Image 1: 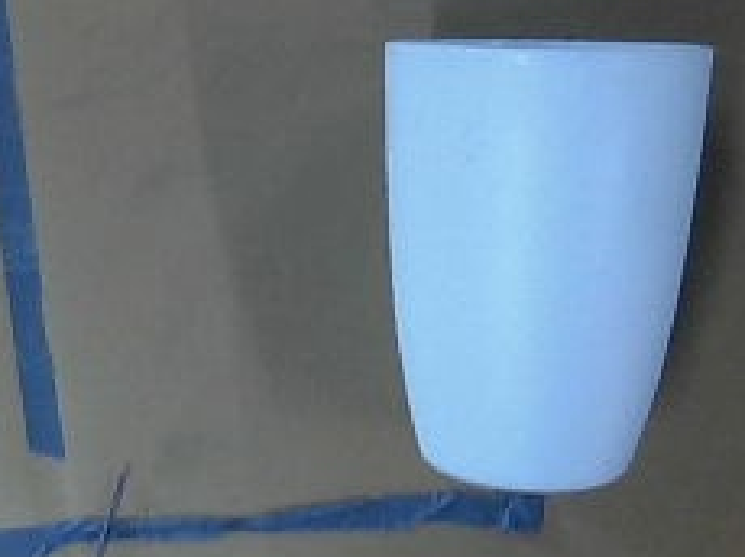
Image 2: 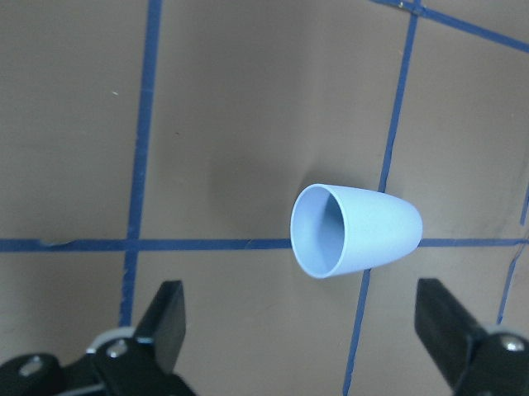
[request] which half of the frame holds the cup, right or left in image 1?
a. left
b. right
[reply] b.
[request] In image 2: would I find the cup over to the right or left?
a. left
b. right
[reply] b.
